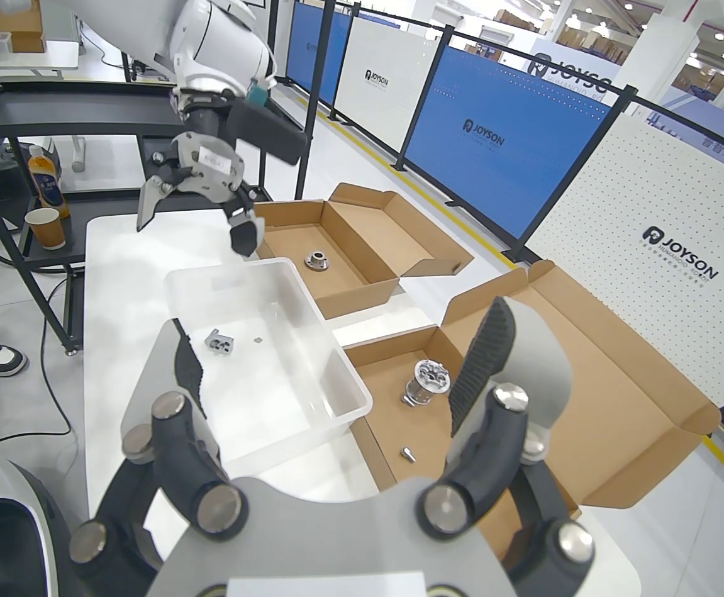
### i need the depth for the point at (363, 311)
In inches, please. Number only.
23.7

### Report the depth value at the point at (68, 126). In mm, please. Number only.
554

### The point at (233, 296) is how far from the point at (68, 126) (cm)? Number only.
53.7

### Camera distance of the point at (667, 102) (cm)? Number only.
321.2

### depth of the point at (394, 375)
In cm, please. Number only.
50.9

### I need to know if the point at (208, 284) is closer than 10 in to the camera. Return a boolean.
False

